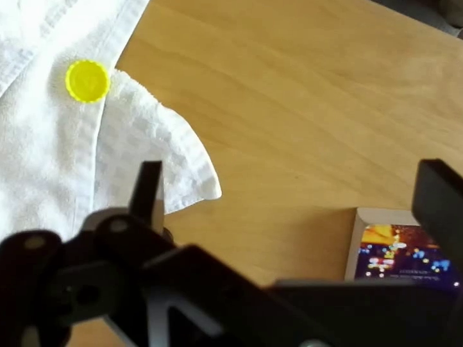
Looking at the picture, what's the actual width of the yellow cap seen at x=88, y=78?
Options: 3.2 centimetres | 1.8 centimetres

3.2 centimetres

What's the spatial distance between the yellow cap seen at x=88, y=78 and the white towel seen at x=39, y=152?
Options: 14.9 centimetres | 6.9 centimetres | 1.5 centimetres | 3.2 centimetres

6.9 centimetres

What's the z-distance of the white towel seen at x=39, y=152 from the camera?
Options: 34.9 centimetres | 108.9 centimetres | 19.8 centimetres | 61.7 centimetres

34.9 centimetres

